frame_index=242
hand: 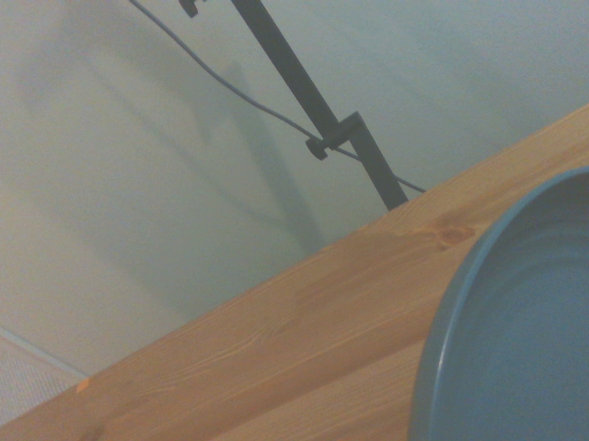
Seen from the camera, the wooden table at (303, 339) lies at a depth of fifty-six centimetres.
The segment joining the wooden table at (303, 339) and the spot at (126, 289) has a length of fifty-eight centimetres.
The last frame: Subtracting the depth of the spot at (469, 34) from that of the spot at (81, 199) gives twelve centimetres.
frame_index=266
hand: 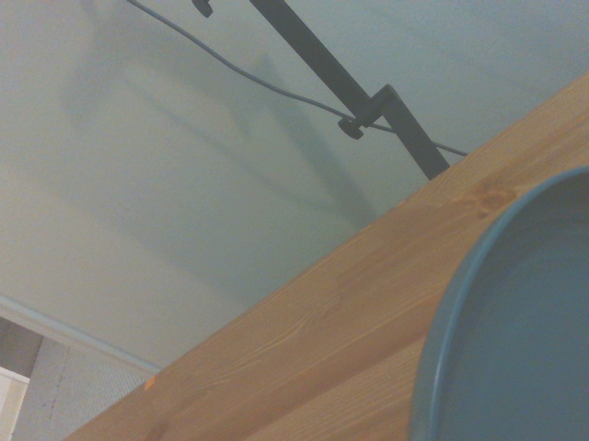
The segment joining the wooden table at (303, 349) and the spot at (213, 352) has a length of sixteen centimetres.
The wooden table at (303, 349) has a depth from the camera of fifty-seven centimetres.
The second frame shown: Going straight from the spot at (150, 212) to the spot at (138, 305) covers twenty-four centimetres.
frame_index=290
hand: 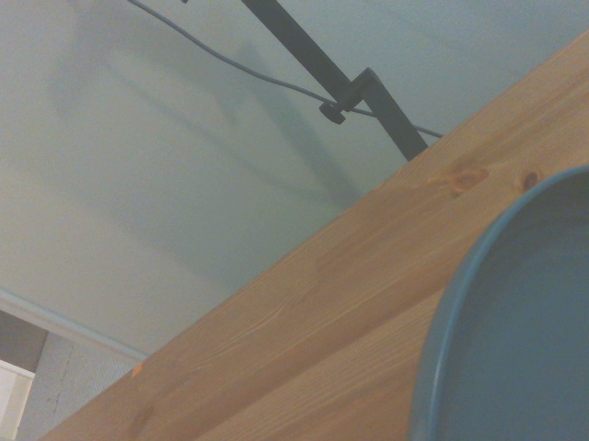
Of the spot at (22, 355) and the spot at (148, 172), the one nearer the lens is the spot at (148, 172).
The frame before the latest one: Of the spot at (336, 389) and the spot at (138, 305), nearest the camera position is the spot at (336, 389).
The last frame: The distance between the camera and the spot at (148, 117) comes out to eighty-three centimetres.
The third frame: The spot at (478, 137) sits fifty-one centimetres from the camera.
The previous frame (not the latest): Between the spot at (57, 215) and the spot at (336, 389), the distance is sixty-three centimetres.
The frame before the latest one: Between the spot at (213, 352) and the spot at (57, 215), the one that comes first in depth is the spot at (213, 352).
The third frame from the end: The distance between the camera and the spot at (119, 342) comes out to one hundred fourteen centimetres.
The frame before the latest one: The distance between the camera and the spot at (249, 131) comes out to eighty-four centimetres.
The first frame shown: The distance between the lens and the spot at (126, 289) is one hundred four centimetres.
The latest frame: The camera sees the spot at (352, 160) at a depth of ninety centimetres.
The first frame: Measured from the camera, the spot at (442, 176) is ninety-three centimetres away.
